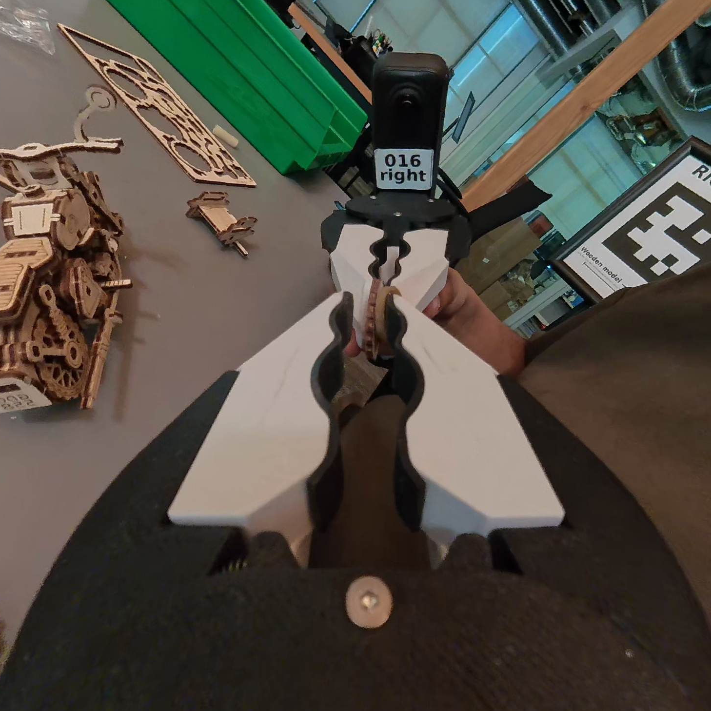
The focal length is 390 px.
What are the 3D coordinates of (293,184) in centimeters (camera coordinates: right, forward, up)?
(-7.6, 47.8, 21.4)

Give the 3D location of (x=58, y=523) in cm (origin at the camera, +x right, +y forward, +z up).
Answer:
(-9.7, 13.7, -5.4)

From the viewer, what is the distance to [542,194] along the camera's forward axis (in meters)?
1.792

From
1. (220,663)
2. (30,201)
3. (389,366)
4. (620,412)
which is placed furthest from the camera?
(389,366)

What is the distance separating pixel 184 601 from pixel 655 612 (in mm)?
62

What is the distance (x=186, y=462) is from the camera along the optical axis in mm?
76

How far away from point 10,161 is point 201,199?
0.428 ft

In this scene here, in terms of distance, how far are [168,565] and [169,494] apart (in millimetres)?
13

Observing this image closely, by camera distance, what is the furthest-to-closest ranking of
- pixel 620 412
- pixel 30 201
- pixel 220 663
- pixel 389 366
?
pixel 389 366 → pixel 620 412 → pixel 30 201 → pixel 220 663

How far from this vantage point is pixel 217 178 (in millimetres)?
345

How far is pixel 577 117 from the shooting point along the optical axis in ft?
7.422

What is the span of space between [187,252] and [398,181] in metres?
0.152

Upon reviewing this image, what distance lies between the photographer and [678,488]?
6.27 inches

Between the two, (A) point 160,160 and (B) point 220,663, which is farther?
(A) point 160,160

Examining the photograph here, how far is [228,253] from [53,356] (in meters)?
0.175

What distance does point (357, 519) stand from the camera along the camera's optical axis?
210mm

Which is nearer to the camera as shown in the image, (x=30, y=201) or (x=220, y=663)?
(x=220, y=663)

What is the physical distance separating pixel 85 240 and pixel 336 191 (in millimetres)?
484

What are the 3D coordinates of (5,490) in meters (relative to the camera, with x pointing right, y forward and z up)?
(-0.110, 0.133, -0.042)

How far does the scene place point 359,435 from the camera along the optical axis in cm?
25.8

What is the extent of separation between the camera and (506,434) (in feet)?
0.258

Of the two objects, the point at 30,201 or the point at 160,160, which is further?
the point at 160,160

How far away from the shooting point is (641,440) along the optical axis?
0.183 meters
